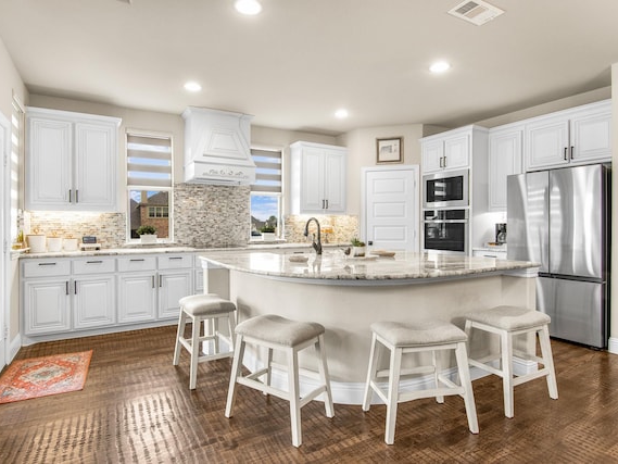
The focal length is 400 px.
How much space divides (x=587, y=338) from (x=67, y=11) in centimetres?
519

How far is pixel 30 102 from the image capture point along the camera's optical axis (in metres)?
4.49

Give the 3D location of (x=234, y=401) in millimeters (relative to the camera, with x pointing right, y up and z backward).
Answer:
(-481, -1087, -2545)

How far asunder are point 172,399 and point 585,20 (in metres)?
4.04

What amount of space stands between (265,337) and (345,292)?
2.10ft

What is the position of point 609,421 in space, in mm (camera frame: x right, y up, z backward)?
(1837, -1154, -2432)

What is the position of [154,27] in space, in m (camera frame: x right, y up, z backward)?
(-1.18, 1.56, -3.02)

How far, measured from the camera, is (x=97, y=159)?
458cm

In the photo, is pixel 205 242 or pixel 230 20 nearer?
pixel 230 20

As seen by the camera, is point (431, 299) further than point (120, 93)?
No

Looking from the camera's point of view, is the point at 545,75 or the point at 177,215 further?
the point at 177,215

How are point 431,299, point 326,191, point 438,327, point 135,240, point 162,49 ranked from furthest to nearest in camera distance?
1. point 326,191
2. point 135,240
3. point 162,49
4. point 431,299
5. point 438,327

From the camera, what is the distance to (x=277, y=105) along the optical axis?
16.6 ft

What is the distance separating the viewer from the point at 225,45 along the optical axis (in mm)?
3329

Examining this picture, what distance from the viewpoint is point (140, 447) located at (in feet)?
7.03

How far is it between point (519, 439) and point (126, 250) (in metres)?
4.28

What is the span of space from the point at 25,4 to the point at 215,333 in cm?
276

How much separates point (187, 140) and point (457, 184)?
3.67m

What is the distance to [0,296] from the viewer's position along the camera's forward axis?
3323 millimetres

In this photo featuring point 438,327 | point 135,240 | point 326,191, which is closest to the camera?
point 438,327

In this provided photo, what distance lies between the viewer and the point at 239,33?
313 cm

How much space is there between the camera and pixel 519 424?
7.84 feet

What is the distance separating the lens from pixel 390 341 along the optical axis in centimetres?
219
